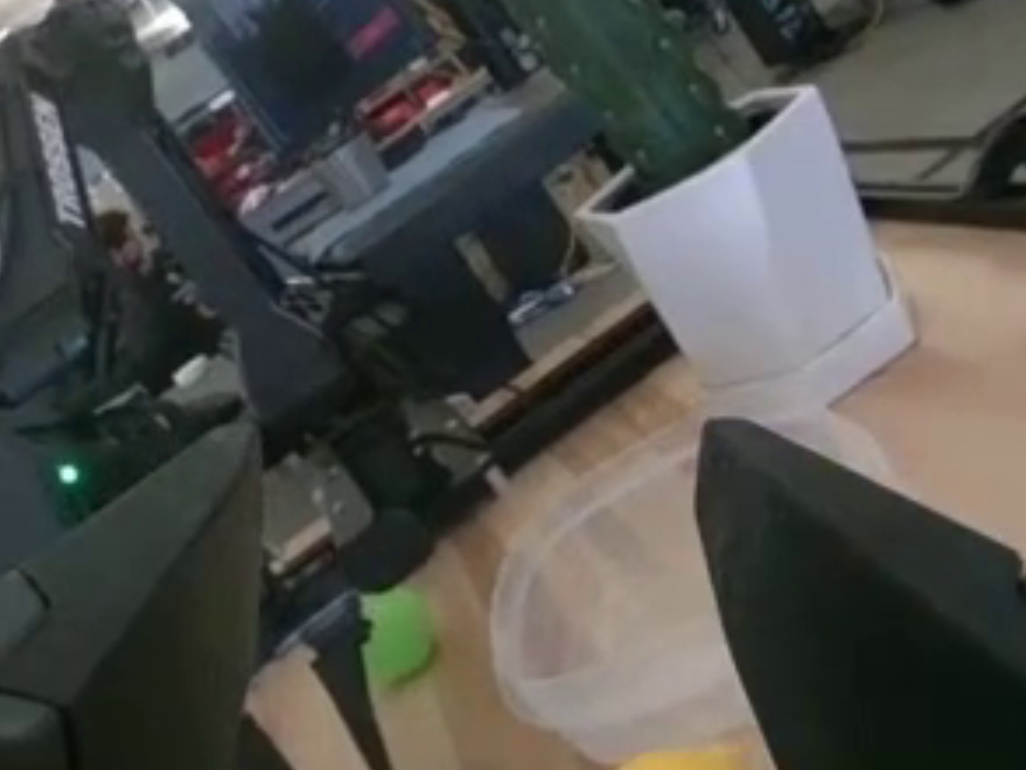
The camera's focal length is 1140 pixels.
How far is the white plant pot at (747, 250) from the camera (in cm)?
59.8
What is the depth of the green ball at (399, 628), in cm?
61.4
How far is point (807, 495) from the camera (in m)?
0.09
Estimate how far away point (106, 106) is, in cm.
70.1
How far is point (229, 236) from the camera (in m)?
0.73
